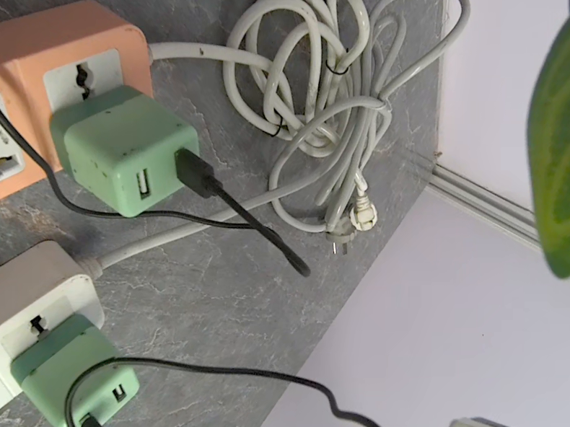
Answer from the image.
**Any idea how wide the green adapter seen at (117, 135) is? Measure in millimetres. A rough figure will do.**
54

